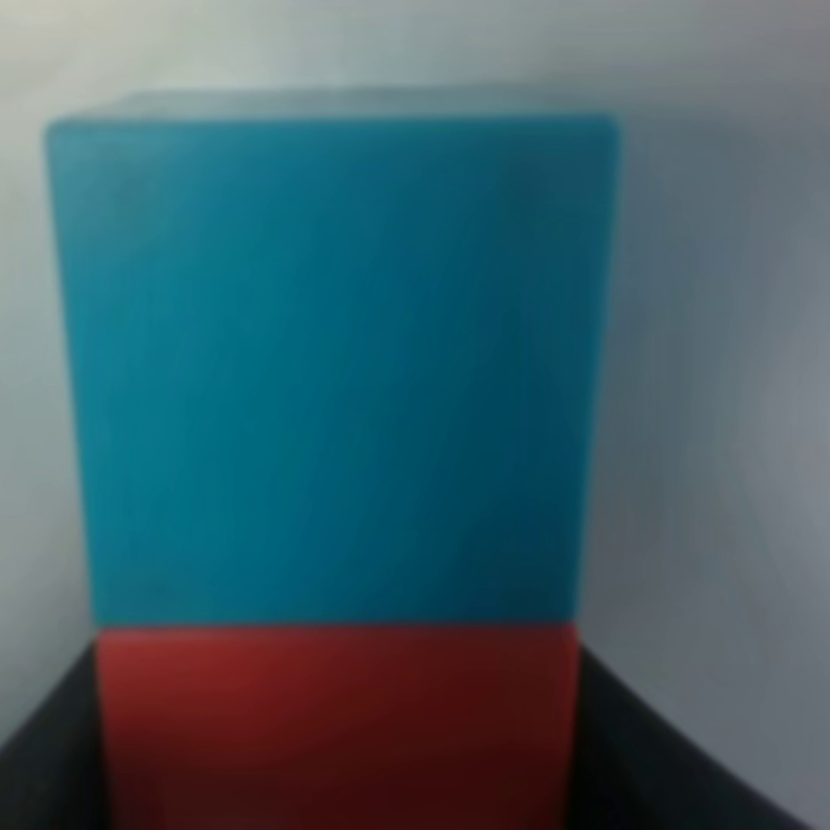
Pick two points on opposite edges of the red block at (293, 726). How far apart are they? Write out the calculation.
Real size ≈ 4.6 cm
Endpoints: (101, 726), (573, 726)
Size in the image = 573 - 101 = 472 px
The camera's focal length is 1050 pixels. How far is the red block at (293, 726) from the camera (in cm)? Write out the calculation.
Depth = focal length * real size / size in the image = 1050 * 4.6 / 472 = 10.2 cm
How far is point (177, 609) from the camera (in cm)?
9.7
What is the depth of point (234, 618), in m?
0.098
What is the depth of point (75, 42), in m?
0.111
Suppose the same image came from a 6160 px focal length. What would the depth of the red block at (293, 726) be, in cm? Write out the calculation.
Depth = focal length * real size / size in the image = 6160 * 4.6 / 472 = 60.0 cm
